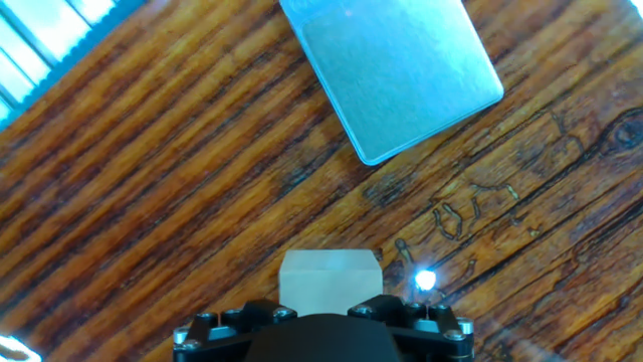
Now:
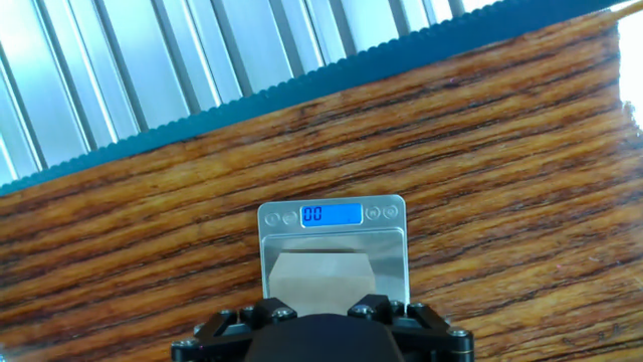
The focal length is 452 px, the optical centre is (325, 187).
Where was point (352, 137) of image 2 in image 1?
out of view
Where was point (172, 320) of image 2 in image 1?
[246, 162]
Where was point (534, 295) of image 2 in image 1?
out of view
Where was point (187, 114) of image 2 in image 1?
out of view
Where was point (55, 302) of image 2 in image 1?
[123, 194]
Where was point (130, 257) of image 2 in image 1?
[177, 116]
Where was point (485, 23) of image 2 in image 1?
out of view
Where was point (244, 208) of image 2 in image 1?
[269, 15]
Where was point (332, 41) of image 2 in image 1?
out of view
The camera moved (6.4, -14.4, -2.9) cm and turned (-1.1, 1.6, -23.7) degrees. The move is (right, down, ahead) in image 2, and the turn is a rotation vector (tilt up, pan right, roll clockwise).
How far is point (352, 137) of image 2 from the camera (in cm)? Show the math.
Same point in image 1: out of view, so can't triangulate
Depth ≈ 32.9 cm
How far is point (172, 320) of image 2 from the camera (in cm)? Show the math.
Same point in image 1: (246, 162)
Lens distortion: small
Without the rotation = (246, 162) rotated by (1.1, -1.6, 23.7) degrees = (252, 121)
Shift in y = 121 - 320 = -199 px
Pixels from centre = 121 - 187 = -66 px
Depth = (focal length · move down - pixels from centre · move ahead) / shift = (452 · (-14.4) - (-66) · (-2.9)) / (-199) = (-6508.8 - 191.4) / (-199) = -6700.2 / (-199) = 33.7 cm
